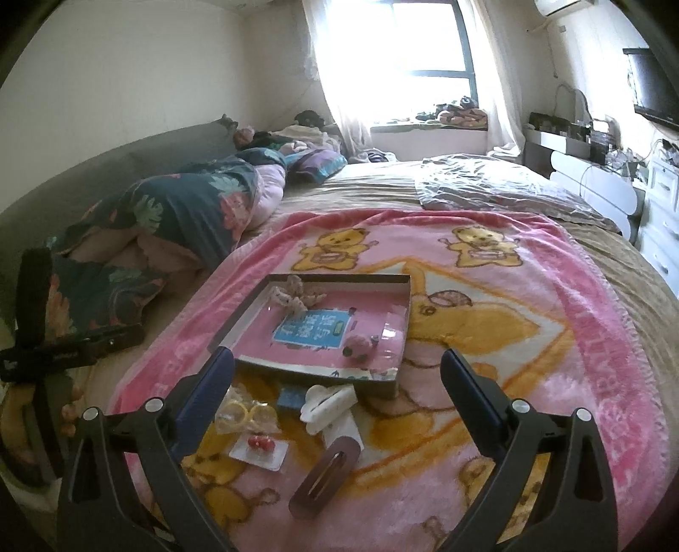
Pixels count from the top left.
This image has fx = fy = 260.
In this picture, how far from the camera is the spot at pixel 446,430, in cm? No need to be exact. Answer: 24
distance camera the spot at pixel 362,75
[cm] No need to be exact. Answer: 224
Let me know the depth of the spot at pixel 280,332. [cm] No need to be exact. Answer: 43
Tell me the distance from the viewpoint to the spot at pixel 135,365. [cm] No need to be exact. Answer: 39
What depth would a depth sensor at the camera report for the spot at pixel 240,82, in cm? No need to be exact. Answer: 204
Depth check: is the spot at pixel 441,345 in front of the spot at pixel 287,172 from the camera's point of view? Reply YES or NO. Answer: YES
